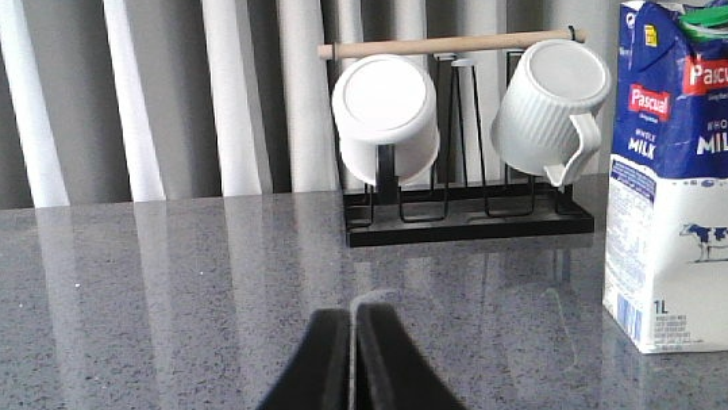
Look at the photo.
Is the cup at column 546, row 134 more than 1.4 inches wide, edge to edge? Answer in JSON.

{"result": true}

